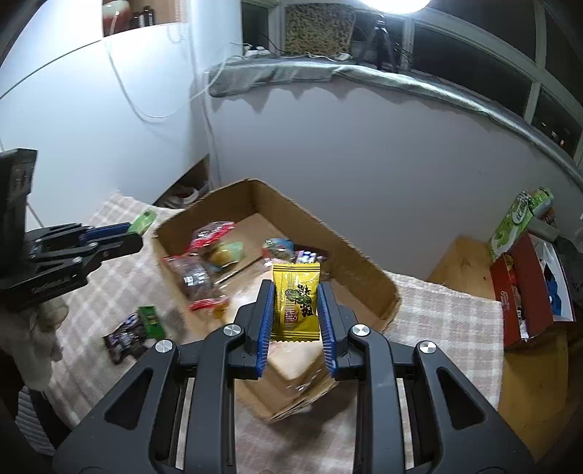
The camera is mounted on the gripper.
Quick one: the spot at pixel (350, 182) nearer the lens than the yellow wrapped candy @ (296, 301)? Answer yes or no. no
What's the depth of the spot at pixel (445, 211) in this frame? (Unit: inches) 23.9
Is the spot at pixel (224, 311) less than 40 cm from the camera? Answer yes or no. yes
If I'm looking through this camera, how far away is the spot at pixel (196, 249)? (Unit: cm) 25.6
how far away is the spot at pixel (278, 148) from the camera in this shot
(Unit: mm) 685
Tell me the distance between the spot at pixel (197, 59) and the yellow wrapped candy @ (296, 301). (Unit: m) 0.794
